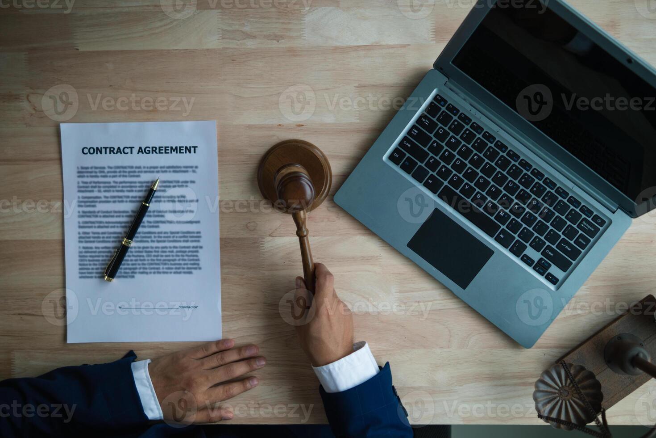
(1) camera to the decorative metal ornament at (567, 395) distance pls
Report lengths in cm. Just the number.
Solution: 71.0
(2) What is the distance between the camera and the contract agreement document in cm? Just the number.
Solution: 75.4
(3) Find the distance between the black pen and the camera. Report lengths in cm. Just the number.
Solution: 74.6
